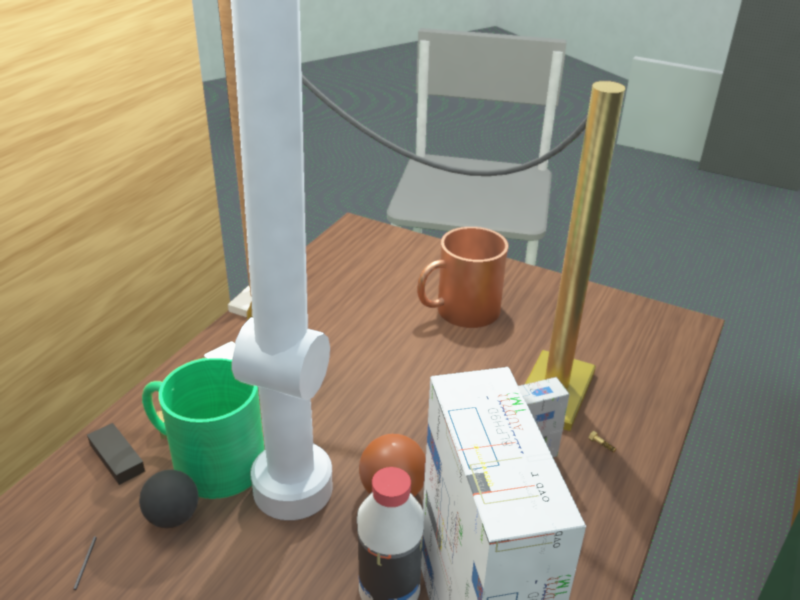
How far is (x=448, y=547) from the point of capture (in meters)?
0.590

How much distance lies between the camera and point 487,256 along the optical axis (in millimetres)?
1036

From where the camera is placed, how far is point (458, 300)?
0.993 m

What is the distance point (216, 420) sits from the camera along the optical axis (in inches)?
28.41

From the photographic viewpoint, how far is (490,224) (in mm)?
2153

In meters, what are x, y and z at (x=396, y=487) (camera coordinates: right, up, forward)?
(-0.003, -0.146, 0.619)

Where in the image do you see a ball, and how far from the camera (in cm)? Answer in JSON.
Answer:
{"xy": [168, 498], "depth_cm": 71.9}

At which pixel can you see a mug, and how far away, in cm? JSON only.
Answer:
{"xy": [213, 441], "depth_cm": 73.5}

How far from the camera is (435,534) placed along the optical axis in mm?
635

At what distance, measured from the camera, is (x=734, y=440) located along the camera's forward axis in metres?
2.147

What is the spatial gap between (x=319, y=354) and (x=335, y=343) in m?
0.298

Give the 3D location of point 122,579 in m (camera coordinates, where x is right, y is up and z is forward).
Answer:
(-0.245, -0.247, 0.703)

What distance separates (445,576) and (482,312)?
0.441 metres

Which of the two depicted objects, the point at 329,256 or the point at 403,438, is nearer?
the point at 403,438

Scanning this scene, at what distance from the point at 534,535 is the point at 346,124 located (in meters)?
3.523

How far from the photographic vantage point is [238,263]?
2816 millimetres

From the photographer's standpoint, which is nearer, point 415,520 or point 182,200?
point 415,520

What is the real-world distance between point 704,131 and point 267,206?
10.843ft

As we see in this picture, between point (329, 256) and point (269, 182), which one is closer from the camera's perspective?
point (269, 182)
